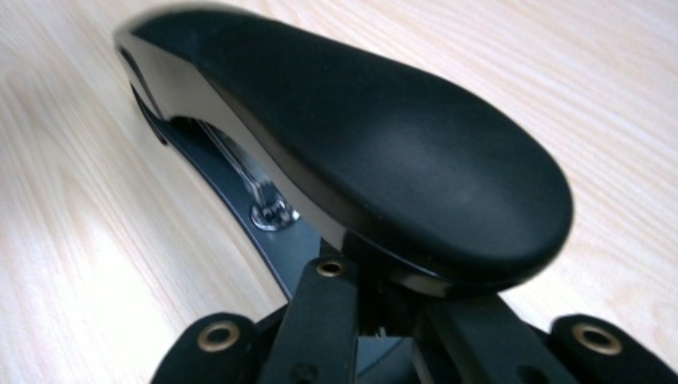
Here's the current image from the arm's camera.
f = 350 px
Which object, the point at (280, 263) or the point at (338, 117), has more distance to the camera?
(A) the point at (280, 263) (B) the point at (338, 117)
(A)
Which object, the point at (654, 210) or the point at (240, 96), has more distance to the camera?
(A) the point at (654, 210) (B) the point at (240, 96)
(A)
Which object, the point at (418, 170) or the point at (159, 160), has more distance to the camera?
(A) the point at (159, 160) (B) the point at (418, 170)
(A)
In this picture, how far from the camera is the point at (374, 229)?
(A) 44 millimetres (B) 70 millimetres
(B)
